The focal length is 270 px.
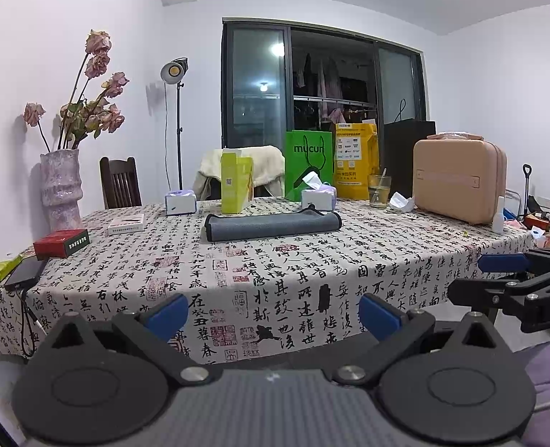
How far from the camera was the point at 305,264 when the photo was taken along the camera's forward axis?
1.357 feet

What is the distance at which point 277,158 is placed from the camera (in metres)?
1.827

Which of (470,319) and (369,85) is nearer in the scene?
(470,319)

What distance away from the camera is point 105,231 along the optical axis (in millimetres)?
628

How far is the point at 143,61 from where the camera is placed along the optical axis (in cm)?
153.4

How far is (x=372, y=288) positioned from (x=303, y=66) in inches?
150.96

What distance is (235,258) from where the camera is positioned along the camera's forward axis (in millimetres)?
444

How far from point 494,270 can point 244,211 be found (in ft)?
2.411

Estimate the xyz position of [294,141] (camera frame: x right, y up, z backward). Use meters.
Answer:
(0.072, 0.309, -0.983)

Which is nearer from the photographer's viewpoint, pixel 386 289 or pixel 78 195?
pixel 386 289

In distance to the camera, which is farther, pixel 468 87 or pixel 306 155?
pixel 468 87

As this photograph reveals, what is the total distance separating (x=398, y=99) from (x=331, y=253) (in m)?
3.011

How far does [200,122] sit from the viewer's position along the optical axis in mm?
2188

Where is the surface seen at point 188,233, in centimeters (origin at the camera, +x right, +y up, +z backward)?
(-20.0, -2.2, -60.1)

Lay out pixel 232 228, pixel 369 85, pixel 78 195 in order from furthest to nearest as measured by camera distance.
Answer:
pixel 369 85
pixel 78 195
pixel 232 228

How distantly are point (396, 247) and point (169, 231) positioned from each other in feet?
1.678

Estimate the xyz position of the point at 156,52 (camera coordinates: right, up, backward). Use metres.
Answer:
(-1.019, 1.490, -1.813)

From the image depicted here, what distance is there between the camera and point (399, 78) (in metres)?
2.619

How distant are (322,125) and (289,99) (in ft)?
4.062

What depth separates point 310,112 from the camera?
333.3 centimetres

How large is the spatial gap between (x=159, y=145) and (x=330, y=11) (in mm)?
2255

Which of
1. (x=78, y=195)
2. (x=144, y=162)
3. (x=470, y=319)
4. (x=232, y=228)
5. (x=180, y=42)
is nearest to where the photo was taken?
(x=470, y=319)

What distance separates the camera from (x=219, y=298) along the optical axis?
0.346 m
